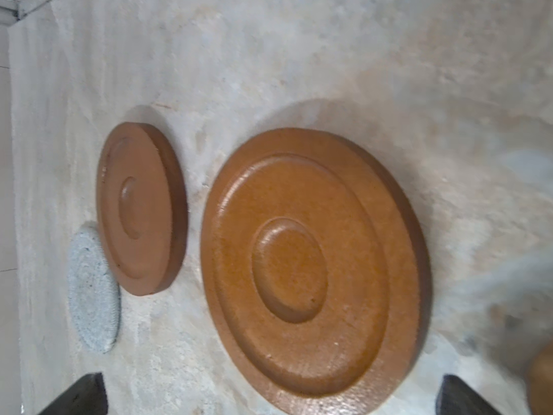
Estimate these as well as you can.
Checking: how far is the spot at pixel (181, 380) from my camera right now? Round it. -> About 0.22 m
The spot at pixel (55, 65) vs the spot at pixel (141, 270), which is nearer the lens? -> The spot at pixel (141, 270)
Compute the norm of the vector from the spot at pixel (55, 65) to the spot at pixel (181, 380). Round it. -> About 0.31 m
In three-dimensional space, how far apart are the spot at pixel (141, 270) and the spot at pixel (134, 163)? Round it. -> About 0.07 m
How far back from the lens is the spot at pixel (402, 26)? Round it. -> About 0.11 m
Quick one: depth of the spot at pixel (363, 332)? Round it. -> About 0.12 m
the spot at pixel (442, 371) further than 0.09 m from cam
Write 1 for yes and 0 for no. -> 1
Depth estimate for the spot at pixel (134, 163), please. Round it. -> About 0.22 m
